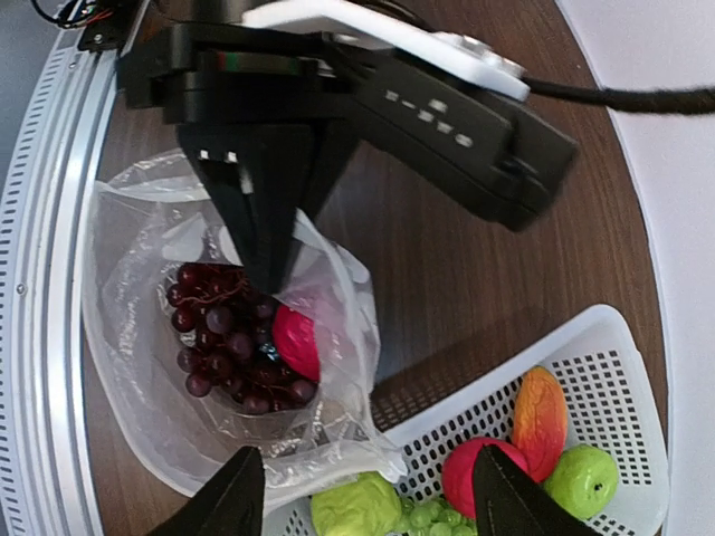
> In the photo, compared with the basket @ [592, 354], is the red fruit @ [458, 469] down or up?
Down
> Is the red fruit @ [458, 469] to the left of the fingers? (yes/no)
No
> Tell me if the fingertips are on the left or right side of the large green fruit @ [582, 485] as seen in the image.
Left
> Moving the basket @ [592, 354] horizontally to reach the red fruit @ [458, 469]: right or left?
Left
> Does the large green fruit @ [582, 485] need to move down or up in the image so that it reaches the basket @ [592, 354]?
Up
